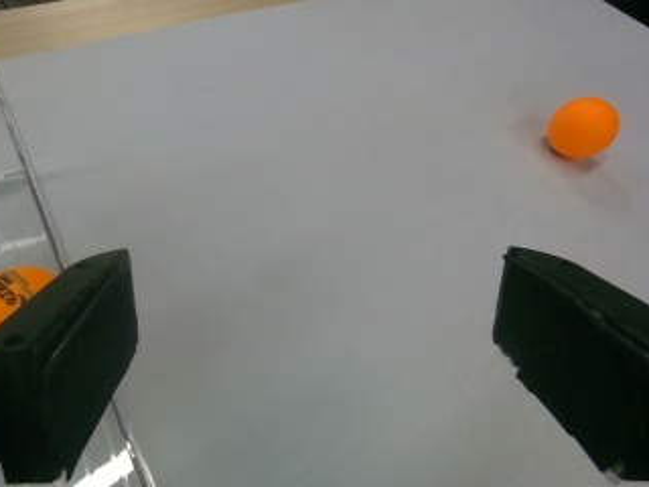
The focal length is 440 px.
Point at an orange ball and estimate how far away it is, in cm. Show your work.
Location: (583, 124)
Edge pixels: (570, 101), (597, 154)
Size in pixels = √((597 − 570)² + (154 − 101)²) = 59 px
Real size ≈ 3.9 cm
Distance = focal length × real size ÷ size in pixels = 440 × 3.9 ÷ 59 = 29.1 cm
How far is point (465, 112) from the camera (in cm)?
32.3
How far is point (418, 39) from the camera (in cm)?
37.1
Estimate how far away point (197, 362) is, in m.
0.197
